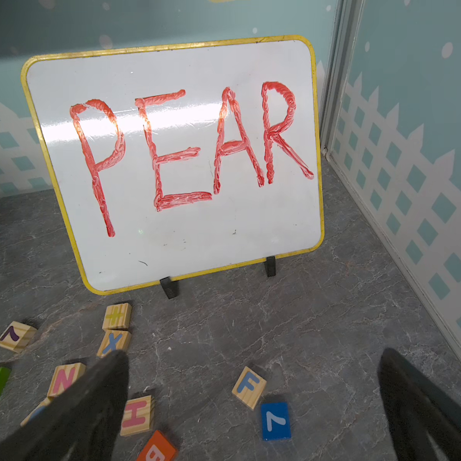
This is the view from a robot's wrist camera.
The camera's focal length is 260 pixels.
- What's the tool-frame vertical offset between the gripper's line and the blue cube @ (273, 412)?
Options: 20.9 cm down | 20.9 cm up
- 20.9 cm down
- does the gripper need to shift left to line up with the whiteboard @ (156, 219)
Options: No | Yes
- Yes
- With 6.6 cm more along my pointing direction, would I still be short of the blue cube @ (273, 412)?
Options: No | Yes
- Yes
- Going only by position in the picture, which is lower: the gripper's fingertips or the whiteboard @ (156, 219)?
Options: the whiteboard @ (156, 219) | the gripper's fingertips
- the gripper's fingertips
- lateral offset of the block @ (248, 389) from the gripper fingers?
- 0.8 cm to the left
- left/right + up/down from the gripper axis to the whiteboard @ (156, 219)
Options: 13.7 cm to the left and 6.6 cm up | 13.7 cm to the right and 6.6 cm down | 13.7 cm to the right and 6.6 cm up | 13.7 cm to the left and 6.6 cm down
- 13.7 cm to the left and 6.6 cm down
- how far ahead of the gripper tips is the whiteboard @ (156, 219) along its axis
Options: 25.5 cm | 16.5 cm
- 25.5 cm
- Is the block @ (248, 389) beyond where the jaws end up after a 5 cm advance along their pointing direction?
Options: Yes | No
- Yes
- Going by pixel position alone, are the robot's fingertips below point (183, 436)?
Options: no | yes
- no
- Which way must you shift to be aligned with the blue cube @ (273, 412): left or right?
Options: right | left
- right
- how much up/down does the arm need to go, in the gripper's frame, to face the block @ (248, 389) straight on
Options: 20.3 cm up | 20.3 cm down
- 20.3 cm down
